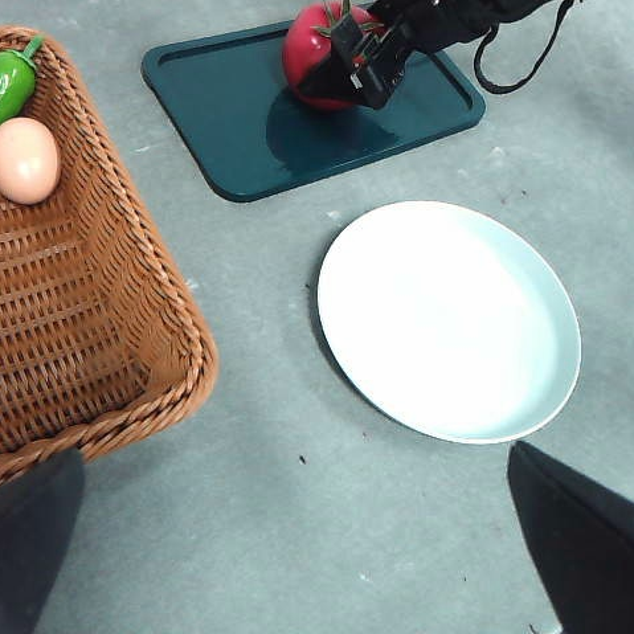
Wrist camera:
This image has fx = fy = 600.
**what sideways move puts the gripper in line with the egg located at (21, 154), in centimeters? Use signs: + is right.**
-17.0

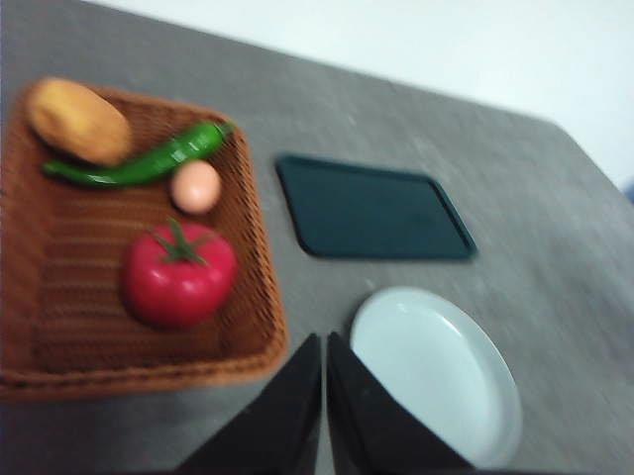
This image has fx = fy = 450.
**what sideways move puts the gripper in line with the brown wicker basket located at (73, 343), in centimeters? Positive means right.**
-17.8

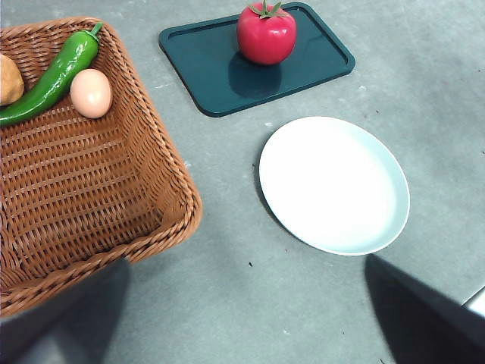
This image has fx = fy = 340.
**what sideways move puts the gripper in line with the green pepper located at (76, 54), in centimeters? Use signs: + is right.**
-18.8

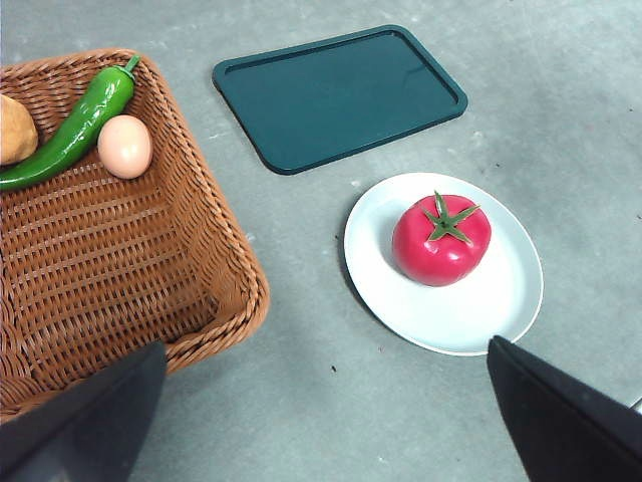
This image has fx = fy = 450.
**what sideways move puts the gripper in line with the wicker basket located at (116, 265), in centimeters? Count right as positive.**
-17.1

